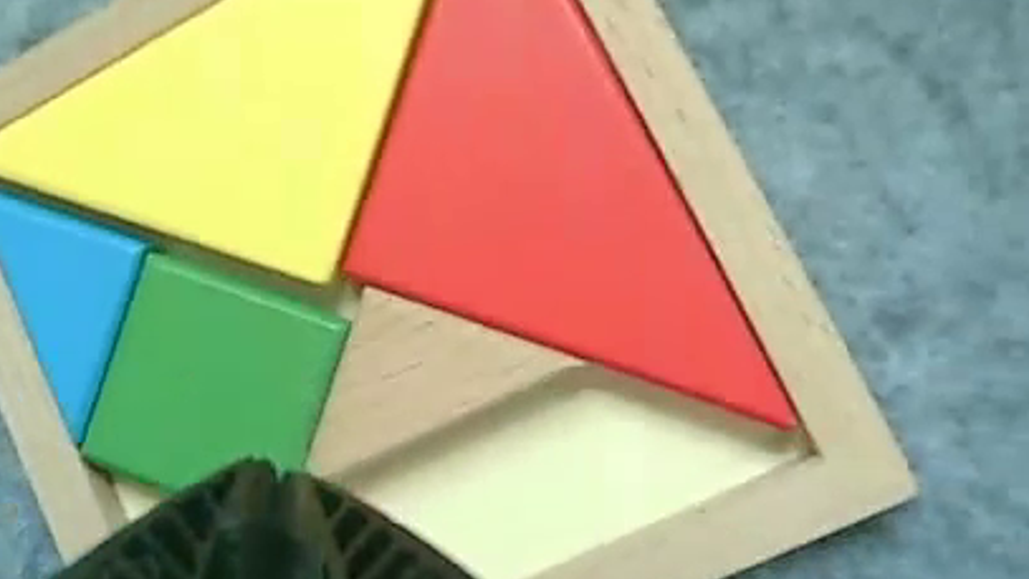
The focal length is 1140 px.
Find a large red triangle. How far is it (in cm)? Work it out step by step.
Position in the image: (549, 180)
Opposite edges: (364, 284), (645, 134)
Span in the image = √((645 − 364)² + (284 − 134)²) = 319 px
Real span ≈ 4.6 cm
Depth = focal length × real span ÷ span in the image = 1140 × 4.6 ÷ 319 = 16.4 cm
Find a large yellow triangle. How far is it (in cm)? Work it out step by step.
Position in the image: (233, 104)
Opposite edges: (212, 9), (345, 235)
Span in the image = √((345 − 212)² + (235 − 9)²) = 262 px
Real span ≈ 4.2 cm
Depth = focal length × real span ÷ span in the image = 1140 × 4.2 ÷ 262 = 18.3 cm
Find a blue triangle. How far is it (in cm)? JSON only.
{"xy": [49, 294], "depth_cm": 18.5}
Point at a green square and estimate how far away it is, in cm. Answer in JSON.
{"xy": [216, 375], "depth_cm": 17.6}
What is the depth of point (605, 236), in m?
0.162
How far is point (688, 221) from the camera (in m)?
0.160
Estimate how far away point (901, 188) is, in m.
0.163
